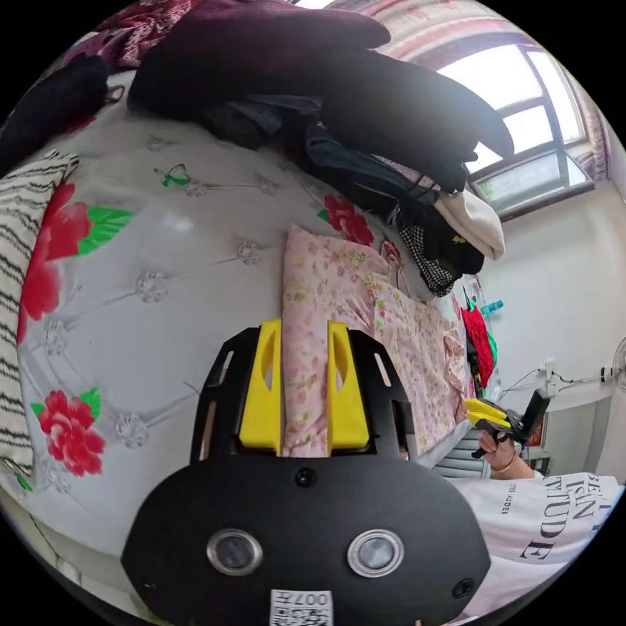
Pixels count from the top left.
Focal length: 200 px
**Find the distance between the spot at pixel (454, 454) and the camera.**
Roughly 1.271 meters.

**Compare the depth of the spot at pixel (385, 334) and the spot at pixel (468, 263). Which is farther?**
It would be the spot at pixel (468, 263).

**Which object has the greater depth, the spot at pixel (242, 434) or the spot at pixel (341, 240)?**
The spot at pixel (341, 240) sits farther back.

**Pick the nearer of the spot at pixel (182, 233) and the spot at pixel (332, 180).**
The spot at pixel (182, 233) is closer.

